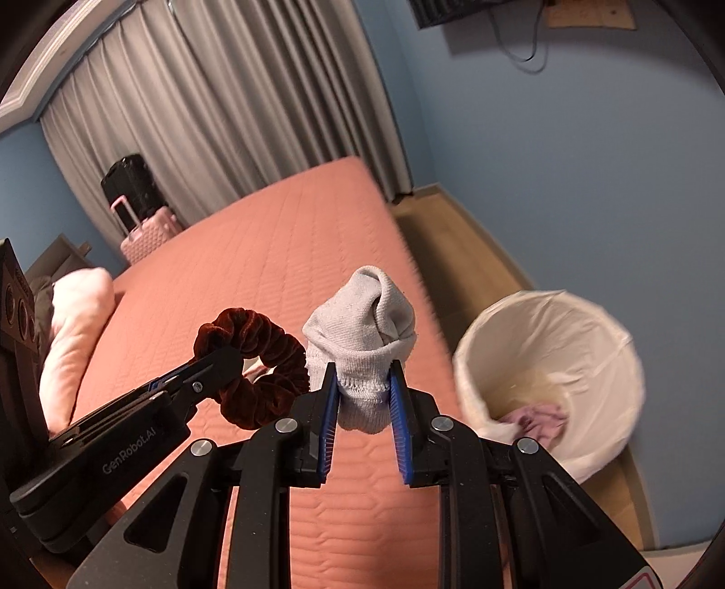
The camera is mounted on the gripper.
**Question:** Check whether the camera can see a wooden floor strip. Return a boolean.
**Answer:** true

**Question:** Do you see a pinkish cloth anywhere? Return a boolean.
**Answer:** true

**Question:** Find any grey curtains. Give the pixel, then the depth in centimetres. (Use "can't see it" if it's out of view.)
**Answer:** x=227, y=113, 124.6 cm

